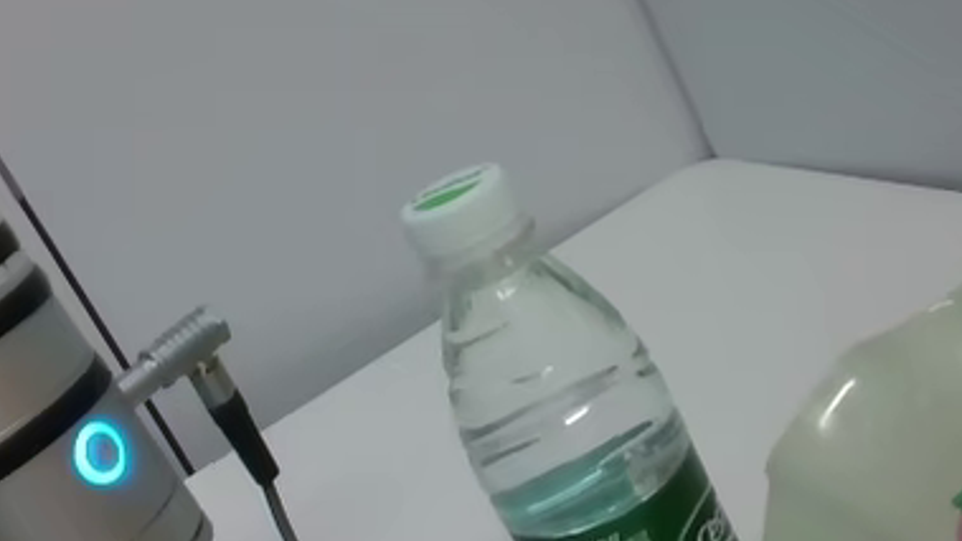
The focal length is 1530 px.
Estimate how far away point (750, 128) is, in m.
0.863
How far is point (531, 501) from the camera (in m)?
0.427
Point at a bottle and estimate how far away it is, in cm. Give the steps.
Pixel: (572, 430)
Opposite edges: (493, 503), (677, 411)
Size in the image = sqrt((677 - 493)^2 + (503 - 411)^2) = 206 px
True size ≈ 5.8 cm
Depth = focal length * true size / size in the image = 1530 * 5.8 / 206 = 43.1 cm
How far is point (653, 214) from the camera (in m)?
0.874
